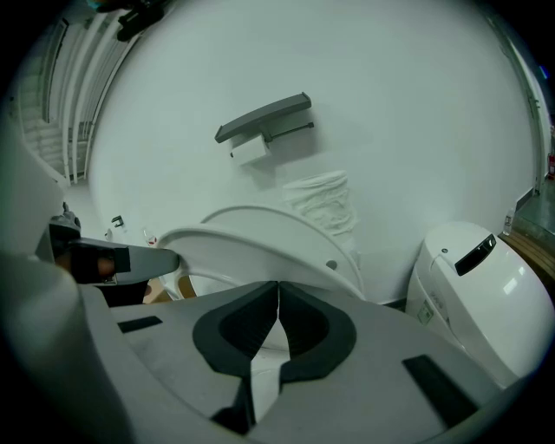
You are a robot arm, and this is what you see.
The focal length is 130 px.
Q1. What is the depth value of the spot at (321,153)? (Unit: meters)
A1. 0.376 meters

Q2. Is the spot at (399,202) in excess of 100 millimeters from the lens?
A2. yep

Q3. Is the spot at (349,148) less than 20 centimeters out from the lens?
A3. nope

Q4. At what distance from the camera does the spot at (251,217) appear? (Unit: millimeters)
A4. 172 millimeters

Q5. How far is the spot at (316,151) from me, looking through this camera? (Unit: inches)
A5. 14.8 inches

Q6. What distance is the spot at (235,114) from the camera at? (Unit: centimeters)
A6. 36.8 centimeters

